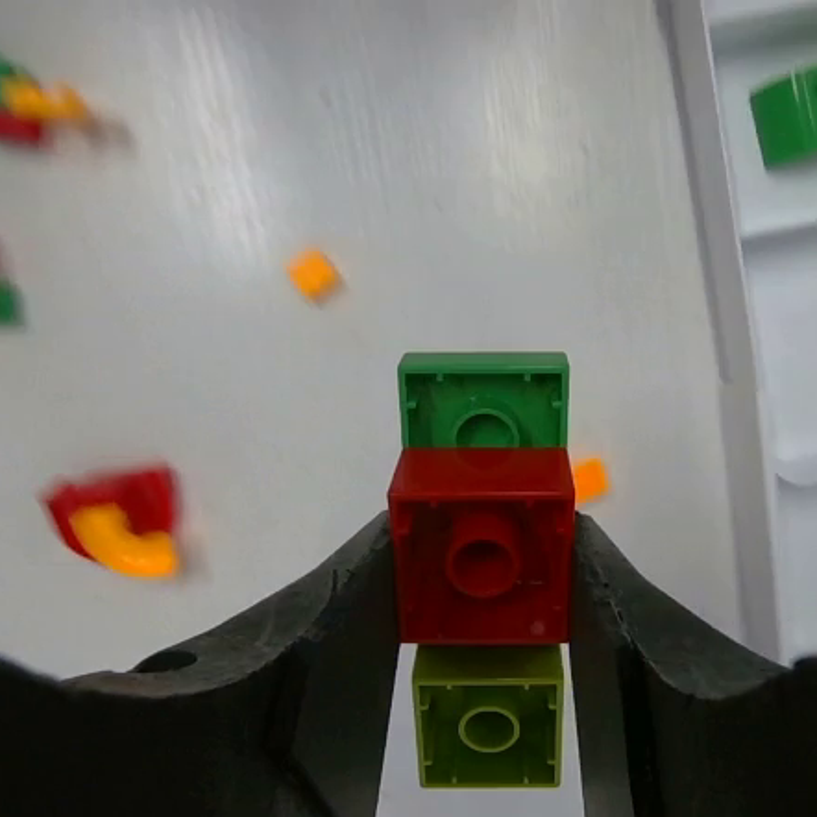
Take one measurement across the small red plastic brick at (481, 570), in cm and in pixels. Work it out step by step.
Actual span ≈ 3.7 cm
Opposite edges: (481, 450), (481, 644)
Apparent span = 644 - 450 = 194 px
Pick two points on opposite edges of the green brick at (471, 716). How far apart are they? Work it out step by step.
Actual span ≈ 3.0 cm
Opposite edges: (416, 716), (560, 716)
Apparent span = 560 - 416 = 144 px
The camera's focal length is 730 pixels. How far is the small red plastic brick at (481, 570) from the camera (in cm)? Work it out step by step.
Depth = focal length × actual span / apparent span = 730 × 3.7 / 194 = 13.9 cm
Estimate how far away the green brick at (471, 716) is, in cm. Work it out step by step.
Depth = focal length × actual span / apparent span = 730 × 3.0 / 144 = 15.2 cm
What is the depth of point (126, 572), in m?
0.309
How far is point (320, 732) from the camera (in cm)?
8.3
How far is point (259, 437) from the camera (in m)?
0.323
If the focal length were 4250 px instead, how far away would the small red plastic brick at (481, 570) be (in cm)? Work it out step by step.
Depth = focal length × actual span / apparent span = 4250 × 3.7 / 194 = 81.1 cm
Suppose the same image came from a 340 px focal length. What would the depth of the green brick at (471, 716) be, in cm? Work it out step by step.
Depth = focal length × actual span / apparent span = 340 × 3.0 / 144 = 7.1 cm
